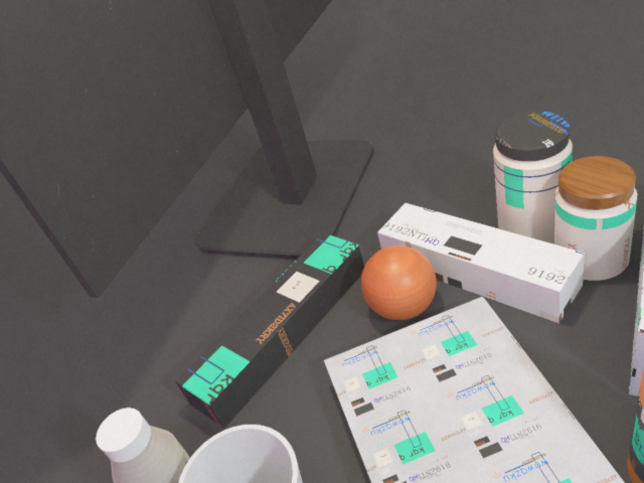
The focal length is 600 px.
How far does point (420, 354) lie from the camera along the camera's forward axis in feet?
1.554

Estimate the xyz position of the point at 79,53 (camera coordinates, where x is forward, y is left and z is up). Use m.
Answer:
(0.420, 0.171, 0.132)

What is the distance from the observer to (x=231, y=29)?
0.569 metres

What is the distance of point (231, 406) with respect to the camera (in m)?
0.500

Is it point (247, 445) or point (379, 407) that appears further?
point (379, 407)

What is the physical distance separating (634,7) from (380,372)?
746mm

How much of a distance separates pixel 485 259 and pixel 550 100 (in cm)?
34.0

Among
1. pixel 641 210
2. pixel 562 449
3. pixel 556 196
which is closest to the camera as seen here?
pixel 562 449

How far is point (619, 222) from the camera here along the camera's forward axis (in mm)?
476

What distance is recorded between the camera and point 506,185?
0.532 metres

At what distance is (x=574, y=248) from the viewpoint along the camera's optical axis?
19.86 inches

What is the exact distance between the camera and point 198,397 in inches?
19.20

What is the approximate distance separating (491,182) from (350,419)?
337 mm

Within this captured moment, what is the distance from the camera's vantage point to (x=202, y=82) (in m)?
0.554

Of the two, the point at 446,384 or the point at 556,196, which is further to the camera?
the point at 556,196

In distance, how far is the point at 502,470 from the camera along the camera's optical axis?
1.276 ft

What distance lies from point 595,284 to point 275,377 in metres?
0.293

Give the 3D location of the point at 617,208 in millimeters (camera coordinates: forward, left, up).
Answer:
(471, -234, 26)

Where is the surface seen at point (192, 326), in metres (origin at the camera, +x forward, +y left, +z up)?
(0.604, 0.131, -0.086)

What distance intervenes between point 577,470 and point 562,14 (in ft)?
2.537

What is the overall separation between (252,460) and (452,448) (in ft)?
0.450

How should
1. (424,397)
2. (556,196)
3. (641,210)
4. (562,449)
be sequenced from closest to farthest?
(562,449) < (424,397) < (556,196) < (641,210)
